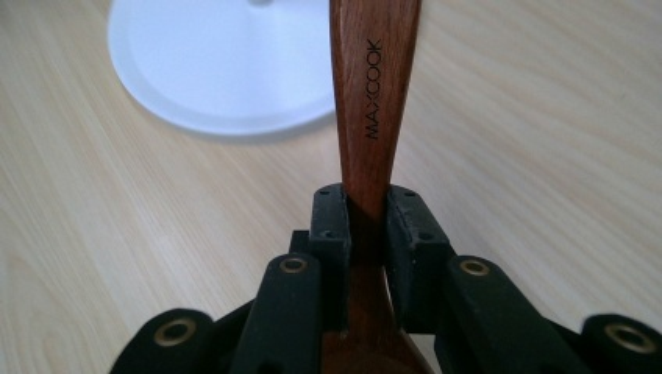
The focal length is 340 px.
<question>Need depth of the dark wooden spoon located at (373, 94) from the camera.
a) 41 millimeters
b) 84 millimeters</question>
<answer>b</answer>
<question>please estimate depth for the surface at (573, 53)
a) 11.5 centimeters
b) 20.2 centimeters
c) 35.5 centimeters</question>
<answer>b</answer>
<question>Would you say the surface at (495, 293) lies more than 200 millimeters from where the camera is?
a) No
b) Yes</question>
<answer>a</answer>
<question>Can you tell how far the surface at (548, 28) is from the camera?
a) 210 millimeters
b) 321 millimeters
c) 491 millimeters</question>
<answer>a</answer>
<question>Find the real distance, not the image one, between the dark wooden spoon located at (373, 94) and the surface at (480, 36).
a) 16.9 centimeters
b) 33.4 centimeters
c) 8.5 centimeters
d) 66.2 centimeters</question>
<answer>a</answer>
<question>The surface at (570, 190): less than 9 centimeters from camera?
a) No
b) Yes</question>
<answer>a</answer>
